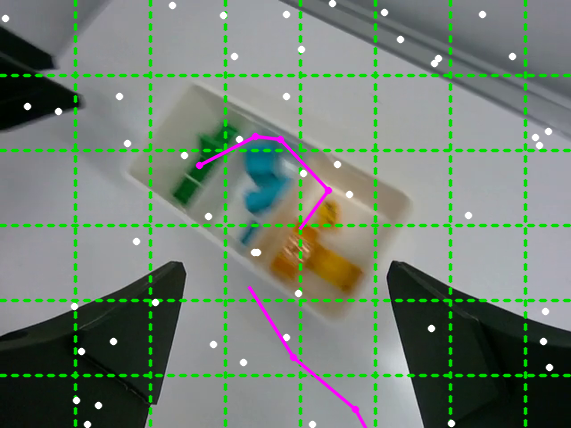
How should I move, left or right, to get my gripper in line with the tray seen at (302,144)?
Right, that's it.
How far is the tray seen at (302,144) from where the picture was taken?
Roughly 0.377 m from the viewpoint.
